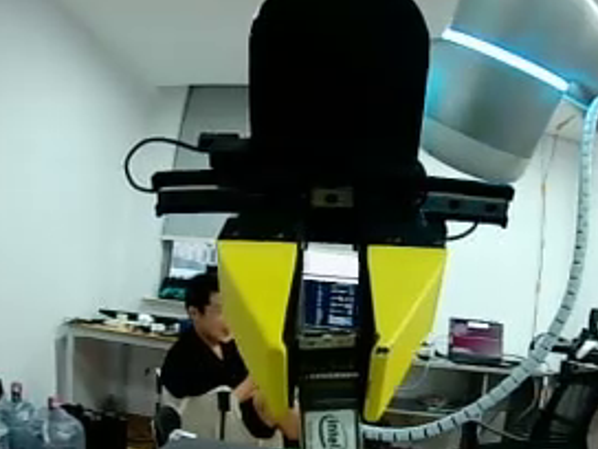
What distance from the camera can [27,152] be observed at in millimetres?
2227

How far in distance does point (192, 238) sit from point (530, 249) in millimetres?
2481

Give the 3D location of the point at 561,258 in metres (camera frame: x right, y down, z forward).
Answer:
(1.832, 0.170, 2.880)

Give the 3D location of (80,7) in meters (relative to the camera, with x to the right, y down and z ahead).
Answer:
(-1.266, -1.317, 2.275)

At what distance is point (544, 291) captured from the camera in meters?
2.86

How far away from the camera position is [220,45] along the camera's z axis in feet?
9.21

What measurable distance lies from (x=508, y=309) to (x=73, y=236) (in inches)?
114.28

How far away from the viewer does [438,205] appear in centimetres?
17.3

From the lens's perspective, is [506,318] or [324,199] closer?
[324,199]

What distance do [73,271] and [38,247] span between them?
37.3cm

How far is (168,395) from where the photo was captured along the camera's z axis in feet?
5.33

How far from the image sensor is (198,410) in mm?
1606

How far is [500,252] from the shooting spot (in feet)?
9.81

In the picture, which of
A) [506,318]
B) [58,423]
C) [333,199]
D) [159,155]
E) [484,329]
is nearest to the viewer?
[333,199]

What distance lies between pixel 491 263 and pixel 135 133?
8.981 ft

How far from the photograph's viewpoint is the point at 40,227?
236.7 cm

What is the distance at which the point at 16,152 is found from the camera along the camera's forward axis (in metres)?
2.14

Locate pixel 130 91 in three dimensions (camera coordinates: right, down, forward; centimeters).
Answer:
(-123.8, -102.6, 319.1)

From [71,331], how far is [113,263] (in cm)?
69.1

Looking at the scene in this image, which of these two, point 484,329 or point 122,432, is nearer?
point 122,432

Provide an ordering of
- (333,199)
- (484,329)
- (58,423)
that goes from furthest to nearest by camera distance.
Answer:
(484,329) > (58,423) > (333,199)

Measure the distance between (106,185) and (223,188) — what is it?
3.12 metres
